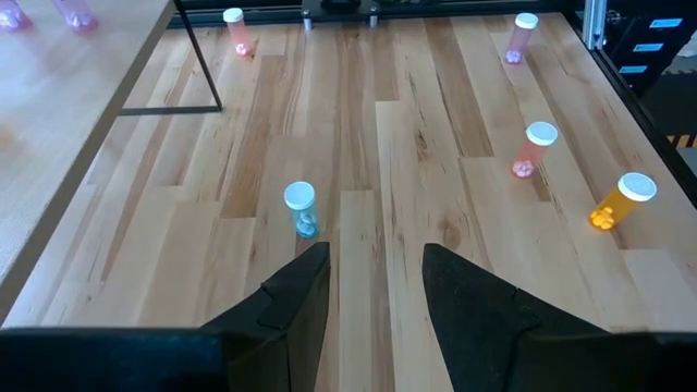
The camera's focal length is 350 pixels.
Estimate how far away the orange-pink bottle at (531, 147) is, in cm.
36.7
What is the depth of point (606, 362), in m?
0.042
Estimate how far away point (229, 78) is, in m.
0.505
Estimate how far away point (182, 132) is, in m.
0.445
